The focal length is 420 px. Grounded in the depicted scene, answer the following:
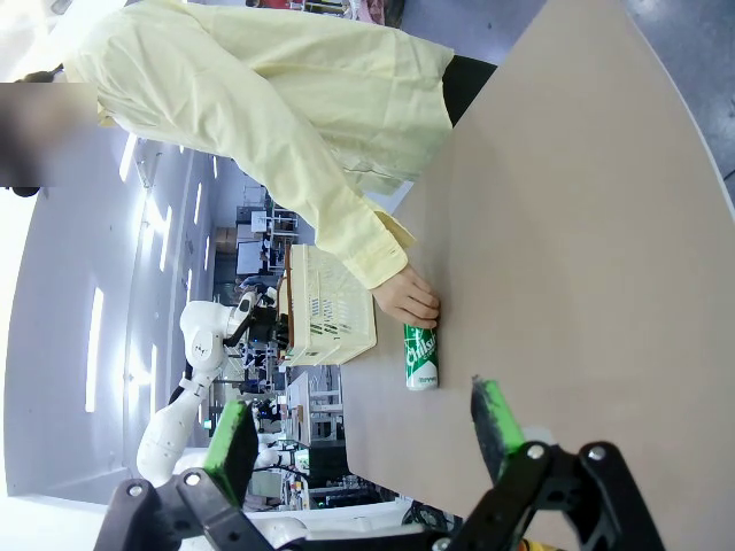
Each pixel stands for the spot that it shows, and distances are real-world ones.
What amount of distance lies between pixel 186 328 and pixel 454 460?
0.705 meters

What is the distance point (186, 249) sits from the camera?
503.4 centimetres

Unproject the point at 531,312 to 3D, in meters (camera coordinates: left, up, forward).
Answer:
(-0.187, -0.035, 0.445)

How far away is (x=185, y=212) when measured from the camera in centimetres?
503.0

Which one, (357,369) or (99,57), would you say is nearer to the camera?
(99,57)

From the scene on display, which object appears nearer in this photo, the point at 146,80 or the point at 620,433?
the point at 620,433

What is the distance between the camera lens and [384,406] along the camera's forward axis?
35.85 inches

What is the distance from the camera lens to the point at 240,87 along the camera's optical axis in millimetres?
542

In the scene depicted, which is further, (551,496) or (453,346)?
(453,346)

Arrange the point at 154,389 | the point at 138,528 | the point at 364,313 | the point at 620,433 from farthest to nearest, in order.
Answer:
the point at 154,389 → the point at 364,313 → the point at 620,433 → the point at 138,528

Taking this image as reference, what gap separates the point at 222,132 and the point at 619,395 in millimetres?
600

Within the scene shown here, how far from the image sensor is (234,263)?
5.139m

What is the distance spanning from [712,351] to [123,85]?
0.809 meters

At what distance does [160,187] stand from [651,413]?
565.1cm

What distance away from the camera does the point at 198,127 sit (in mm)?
556

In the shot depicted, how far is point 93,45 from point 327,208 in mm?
503

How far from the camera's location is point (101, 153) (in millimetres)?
2885

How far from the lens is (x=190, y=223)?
504.0 cm

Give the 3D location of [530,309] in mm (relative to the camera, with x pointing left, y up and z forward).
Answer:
(-186, -31, 445)

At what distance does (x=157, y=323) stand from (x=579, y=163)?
542.1cm

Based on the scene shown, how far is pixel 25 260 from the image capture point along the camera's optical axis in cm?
182.6

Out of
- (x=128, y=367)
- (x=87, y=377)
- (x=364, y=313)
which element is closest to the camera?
(x=364, y=313)

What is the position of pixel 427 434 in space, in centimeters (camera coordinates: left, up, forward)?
(-10.6, -26.8, 68.6)
